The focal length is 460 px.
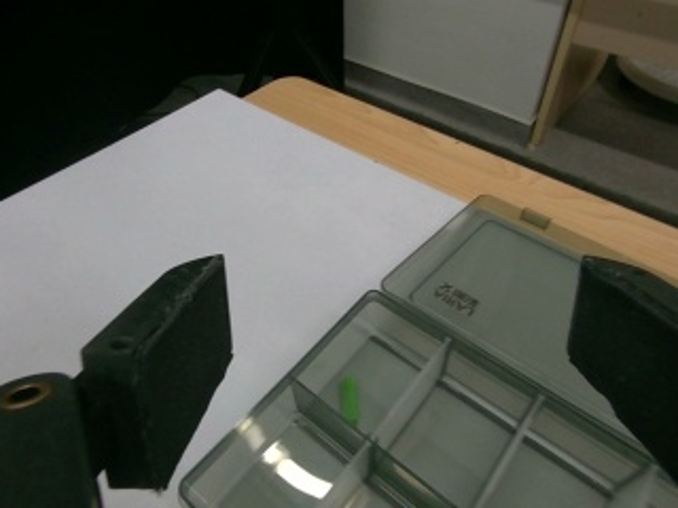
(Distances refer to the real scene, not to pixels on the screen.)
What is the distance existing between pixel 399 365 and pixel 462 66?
4.412 feet

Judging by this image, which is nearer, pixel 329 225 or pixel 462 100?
pixel 329 225

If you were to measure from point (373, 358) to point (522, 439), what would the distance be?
9.0 cm

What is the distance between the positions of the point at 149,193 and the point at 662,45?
1214 mm

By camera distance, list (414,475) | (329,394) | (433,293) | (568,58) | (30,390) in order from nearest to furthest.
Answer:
(30,390) → (414,475) → (329,394) → (433,293) → (568,58)

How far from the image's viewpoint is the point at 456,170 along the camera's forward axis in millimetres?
405

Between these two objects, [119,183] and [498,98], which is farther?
[498,98]

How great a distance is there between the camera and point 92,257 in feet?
1.071

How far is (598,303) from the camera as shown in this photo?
0.288ft

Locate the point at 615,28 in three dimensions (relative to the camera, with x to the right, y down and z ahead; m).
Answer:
(0.676, -0.552, 1.088)

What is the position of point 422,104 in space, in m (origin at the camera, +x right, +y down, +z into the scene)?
(0.287, -0.509, 1.557)

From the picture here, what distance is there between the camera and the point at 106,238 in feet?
1.112

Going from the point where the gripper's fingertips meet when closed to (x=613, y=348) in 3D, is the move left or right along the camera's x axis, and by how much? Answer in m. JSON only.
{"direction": "right", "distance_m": 0.038}

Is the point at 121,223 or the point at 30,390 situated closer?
the point at 30,390

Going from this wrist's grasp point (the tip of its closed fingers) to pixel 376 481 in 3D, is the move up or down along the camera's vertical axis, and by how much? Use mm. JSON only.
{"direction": "down", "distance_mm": 101}

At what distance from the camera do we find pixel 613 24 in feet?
3.563

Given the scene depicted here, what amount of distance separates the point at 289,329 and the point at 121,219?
168 mm

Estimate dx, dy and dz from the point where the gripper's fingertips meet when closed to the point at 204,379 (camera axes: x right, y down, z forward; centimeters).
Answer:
(-3.8, 1.7, -2.7)

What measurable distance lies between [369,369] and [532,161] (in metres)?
1.285

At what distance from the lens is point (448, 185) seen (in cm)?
39.2

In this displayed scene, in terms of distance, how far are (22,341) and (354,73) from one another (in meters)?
1.588

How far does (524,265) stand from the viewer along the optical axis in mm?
295

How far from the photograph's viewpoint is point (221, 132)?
16.73 inches

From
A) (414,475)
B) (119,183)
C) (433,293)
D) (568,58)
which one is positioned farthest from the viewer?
(568,58)

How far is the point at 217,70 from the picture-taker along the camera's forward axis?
1087 millimetres

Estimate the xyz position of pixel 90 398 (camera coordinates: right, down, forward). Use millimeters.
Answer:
(-34, 20, 65)

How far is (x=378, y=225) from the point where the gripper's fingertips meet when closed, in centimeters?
22.5
